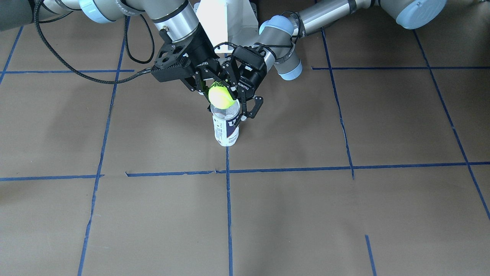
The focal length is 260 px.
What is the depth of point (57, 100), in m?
0.912
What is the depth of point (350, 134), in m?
0.911
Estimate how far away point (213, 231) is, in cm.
75.9
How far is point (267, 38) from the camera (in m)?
0.706
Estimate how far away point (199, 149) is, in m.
0.861
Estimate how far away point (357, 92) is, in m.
0.980
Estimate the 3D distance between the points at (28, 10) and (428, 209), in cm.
123.1
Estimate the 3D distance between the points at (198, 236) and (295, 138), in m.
0.433
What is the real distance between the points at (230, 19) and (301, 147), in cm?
52.7
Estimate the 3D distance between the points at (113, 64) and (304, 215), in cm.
85.6
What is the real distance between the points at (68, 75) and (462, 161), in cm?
140.4
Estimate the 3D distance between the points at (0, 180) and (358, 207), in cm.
107.9
